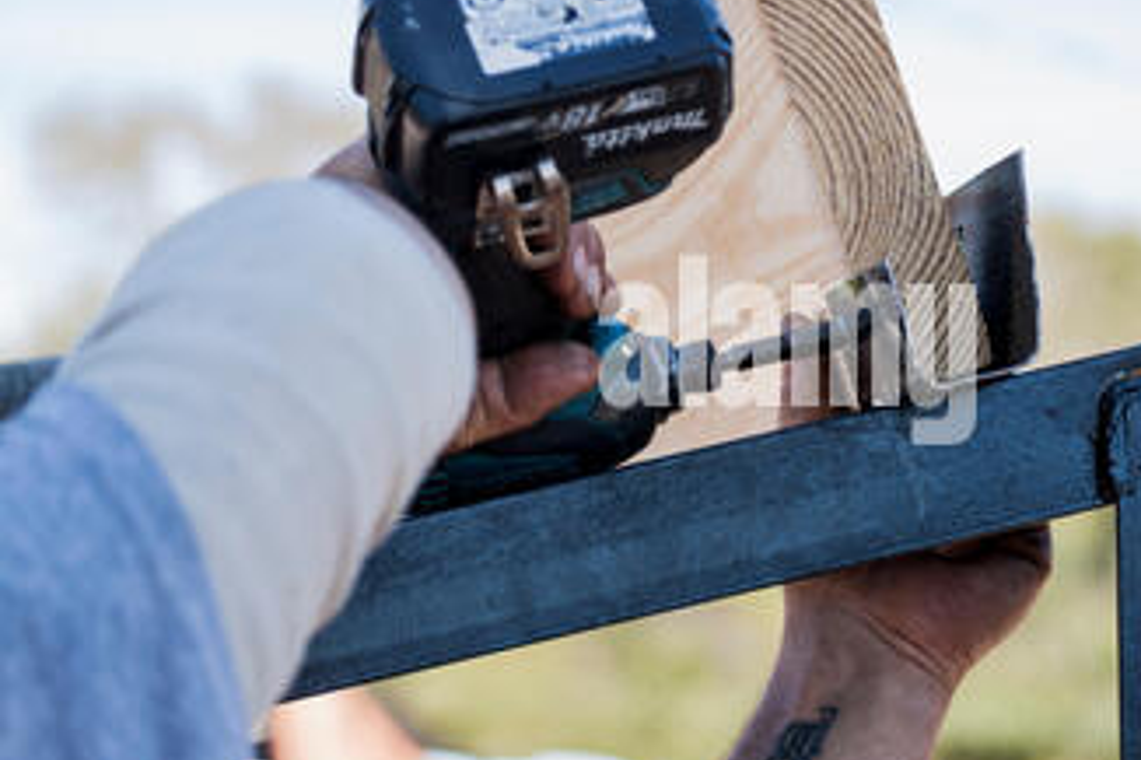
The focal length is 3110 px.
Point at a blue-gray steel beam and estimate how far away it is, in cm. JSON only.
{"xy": [726, 520], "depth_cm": 126.4}
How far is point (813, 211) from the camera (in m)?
1.314
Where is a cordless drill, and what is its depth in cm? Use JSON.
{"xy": [544, 138], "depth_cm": 112.8}
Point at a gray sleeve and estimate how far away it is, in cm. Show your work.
Location: (285, 397)
Endpoints: (257, 719), (306, 180)
Size in pixels = √((306 − 257)² + (719 − 180)²) = 541 px
Physical size ≈ 16.1 cm
Distance = focal length × physical size / size in pixels = 3110 × 16.1 / 541 = 92.6 cm
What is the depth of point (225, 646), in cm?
89.8
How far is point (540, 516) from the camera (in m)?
1.261
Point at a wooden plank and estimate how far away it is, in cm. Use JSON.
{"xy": [789, 155], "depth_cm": 131.9}
